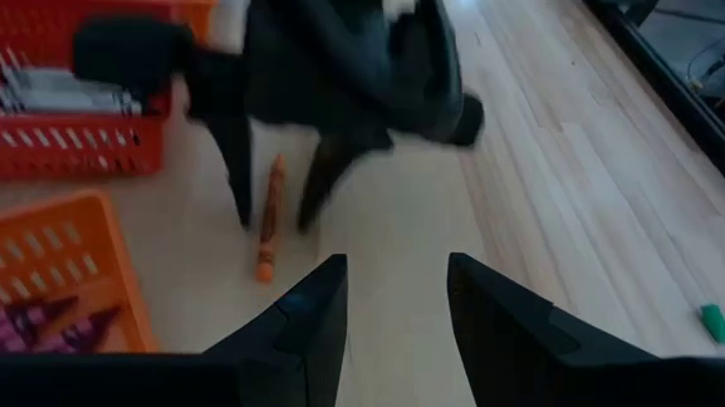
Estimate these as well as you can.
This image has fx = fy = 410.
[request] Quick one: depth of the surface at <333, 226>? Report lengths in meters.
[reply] Its depth is about 0.26 m.
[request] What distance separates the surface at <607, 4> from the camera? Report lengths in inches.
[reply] Approximately 21 in.
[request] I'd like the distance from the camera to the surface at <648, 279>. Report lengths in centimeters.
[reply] Depth: 29 cm.
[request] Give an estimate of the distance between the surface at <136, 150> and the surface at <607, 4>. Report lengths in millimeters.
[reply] About 586 mm.
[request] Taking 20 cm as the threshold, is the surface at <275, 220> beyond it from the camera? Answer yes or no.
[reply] yes
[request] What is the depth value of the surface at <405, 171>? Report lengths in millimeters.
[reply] The surface at <405, 171> sits about 298 mm away.
